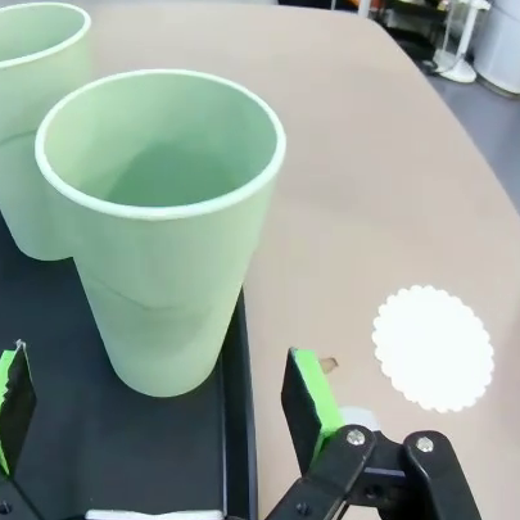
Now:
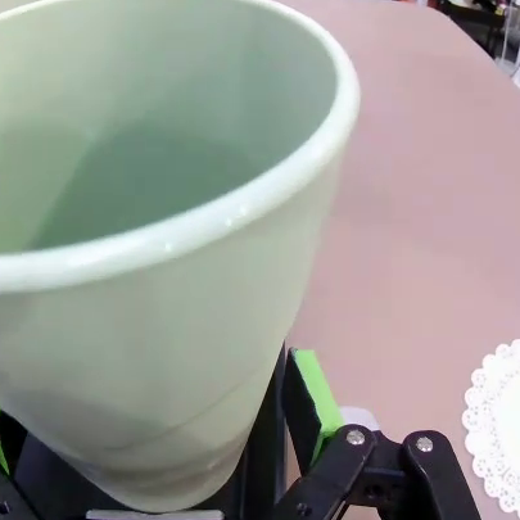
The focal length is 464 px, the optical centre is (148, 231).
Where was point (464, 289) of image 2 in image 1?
[370, 249]
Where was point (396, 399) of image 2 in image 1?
[319, 322]
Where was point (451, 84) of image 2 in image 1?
[374, 90]
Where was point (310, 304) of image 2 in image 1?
[256, 259]
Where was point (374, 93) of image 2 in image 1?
[308, 99]
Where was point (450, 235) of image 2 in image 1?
[361, 211]
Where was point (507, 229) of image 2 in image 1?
[408, 207]
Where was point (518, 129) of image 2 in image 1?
[427, 128]
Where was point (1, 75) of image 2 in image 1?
[96, 117]
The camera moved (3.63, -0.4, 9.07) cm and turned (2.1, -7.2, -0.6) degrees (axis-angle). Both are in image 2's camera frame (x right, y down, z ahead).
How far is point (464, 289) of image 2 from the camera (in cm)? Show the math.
Match in image 1: (370, 249)
Lens distortion: too large to triangulate
Depth by eye: about 20.9 cm
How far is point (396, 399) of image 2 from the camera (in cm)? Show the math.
Match in image 1: (319, 322)
Lens distortion: too large to triangulate
Depth by eye: about 17.7 cm
